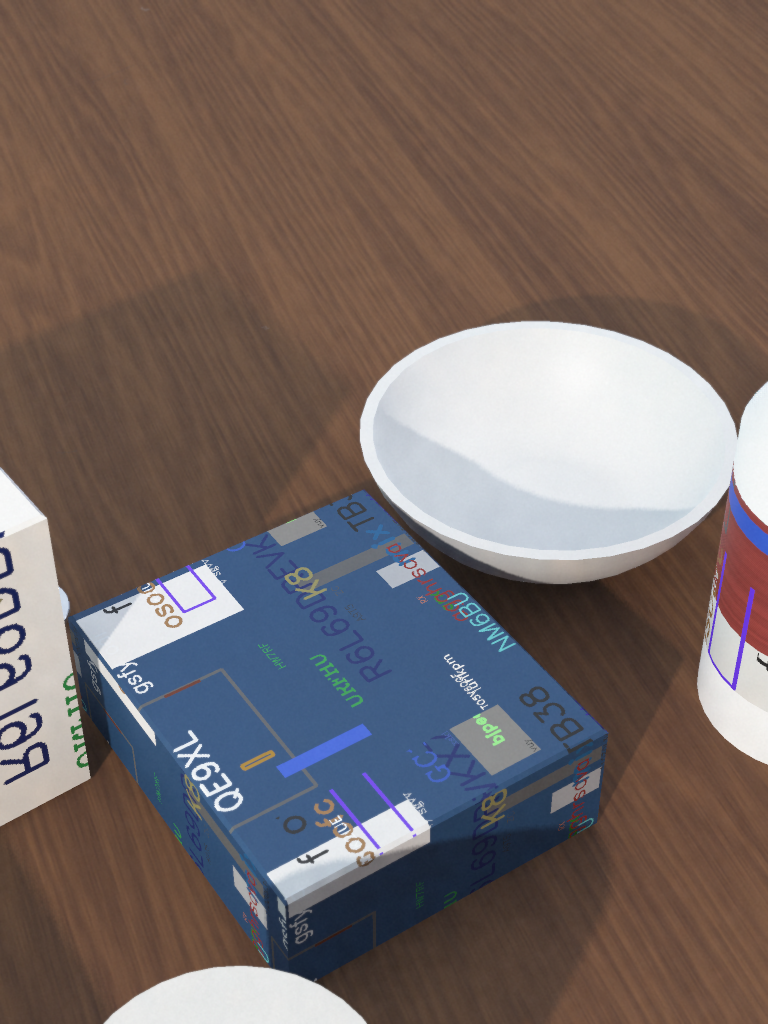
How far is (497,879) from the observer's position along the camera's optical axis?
1.149ft

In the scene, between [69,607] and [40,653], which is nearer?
[40,653]

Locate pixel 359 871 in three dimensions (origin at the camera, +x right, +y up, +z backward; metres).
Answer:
(-0.004, -0.064, -0.319)

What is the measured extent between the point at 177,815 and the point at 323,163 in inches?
10.45

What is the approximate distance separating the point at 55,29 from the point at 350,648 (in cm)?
34.7

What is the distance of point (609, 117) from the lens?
1.889ft

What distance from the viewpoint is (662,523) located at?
1.363 ft

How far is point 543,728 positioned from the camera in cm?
34.1

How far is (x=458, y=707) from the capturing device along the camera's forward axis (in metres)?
0.345

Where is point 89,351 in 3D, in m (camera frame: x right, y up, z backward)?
(-0.080, 0.043, -0.481)

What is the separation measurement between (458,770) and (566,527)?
10.3cm

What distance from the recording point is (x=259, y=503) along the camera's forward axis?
434mm

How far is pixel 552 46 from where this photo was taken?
613 mm

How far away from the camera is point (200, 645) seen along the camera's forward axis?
1.174 ft

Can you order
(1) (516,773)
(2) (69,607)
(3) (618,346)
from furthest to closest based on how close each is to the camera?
(3) (618,346) > (2) (69,607) > (1) (516,773)

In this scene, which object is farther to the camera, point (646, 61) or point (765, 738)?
point (646, 61)

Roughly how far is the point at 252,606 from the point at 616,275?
0.626ft

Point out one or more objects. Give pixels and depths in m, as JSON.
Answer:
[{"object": "box", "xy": [336, 732], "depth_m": 0.340}]
